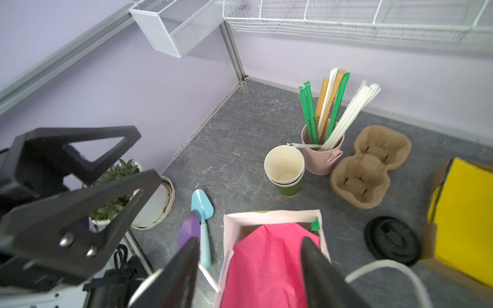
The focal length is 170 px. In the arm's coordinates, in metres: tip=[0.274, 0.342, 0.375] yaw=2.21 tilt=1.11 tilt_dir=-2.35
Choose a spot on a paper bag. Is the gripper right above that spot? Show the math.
Paper bag: at (272, 213)
Where the gripper would land: (280, 263)
Offset right in the image ≈ -0.001 m
Offset up in the image ≈ 0.046 m
Image right, in the arm's axes = (cos(yaw), sin(yaw)) = (cos(2.21), sin(2.21)) = (-0.597, 0.803)
Image up, in the arm's axes = (-sin(yaw), cos(yaw)) = (-0.803, -0.597)
Move = offset right × image right + offset up × image up = -0.001 × (-0.597, 0.803) + 0.046 × (-0.803, -0.597) = (-0.036, -0.028) m
New position = tip + move = (0.274, 0.342) + (-0.036, -0.028) = (0.238, 0.314) m
Distance to move = √((-0.036)² + (-0.028)²) = 0.046 m
Lined up (within 0.02 m)? 0.046 ≥ 0.02, so no
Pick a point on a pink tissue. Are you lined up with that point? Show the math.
Pink tissue: at (266, 256)
Where the gripper would land: (280, 263)
Offset right in the image ≈ -0.016 m
Offset up in the image ≈ 0.007 m
Image right, in the arm's axes = (cos(yaw), sin(yaw)) = (cos(2.21), sin(2.21)) = (-0.597, 0.803)
Image up, in the arm's axes = (-sin(yaw), cos(yaw)) = (-0.803, -0.597)
Move = offset right × image right + offset up × image up = -0.016 × (-0.597, 0.803) + 0.007 × (-0.803, -0.597) = (0.004, -0.017) m
New position = tip + move = (0.274, 0.342) + (0.004, -0.017) = (0.278, 0.325) m
Distance to move = √(0.004² + (-0.017)²) = 0.017 m
Lined up (within 0.02 m)? 0.017 < 0.02, so yes
